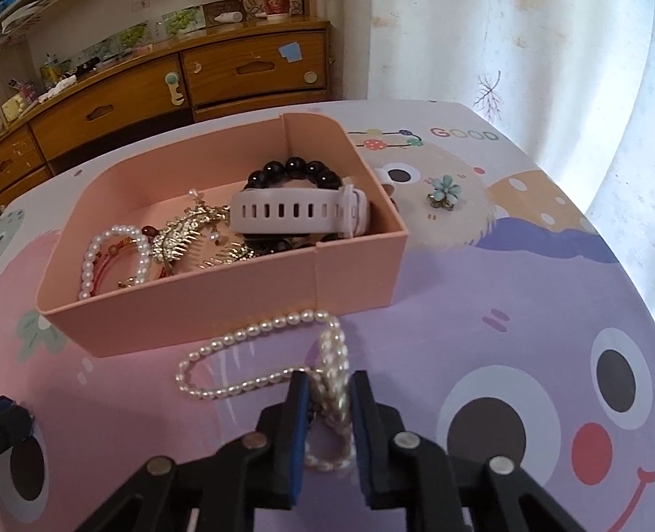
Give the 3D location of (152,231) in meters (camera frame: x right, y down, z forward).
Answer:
(-0.109, -0.024, 0.174)

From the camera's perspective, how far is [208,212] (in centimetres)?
19.4

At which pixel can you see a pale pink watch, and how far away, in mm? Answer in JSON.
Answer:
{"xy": [299, 212], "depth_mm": 111}

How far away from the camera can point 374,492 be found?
5.7cm

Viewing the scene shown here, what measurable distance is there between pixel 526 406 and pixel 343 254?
0.111 metres

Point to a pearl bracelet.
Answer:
(114, 259)

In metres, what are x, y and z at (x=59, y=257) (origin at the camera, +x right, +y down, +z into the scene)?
(-0.149, -0.010, 0.128)

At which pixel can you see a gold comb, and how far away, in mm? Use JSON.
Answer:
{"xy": [184, 238], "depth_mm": 178}

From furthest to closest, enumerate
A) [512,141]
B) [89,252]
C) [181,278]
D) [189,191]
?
1. [512,141]
2. [189,191]
3. [89,252]
4. [181,278]

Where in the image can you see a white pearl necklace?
(245, 356)

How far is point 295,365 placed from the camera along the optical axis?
0.132 meters

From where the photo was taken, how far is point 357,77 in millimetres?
486

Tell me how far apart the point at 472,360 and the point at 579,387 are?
69 millimetres

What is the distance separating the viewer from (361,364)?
0.133 m

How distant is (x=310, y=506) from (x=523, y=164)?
32.2 cm

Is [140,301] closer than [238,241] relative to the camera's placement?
Yes

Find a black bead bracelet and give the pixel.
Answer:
[294, 174]

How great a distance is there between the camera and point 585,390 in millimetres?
115

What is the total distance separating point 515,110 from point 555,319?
24.3cm

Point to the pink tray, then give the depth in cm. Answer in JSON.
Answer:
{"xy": [225, 315], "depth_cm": 13.0}

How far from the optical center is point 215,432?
0.371ft

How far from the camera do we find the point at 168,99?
2.039 ft

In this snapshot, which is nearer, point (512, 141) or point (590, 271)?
point (590, 271)
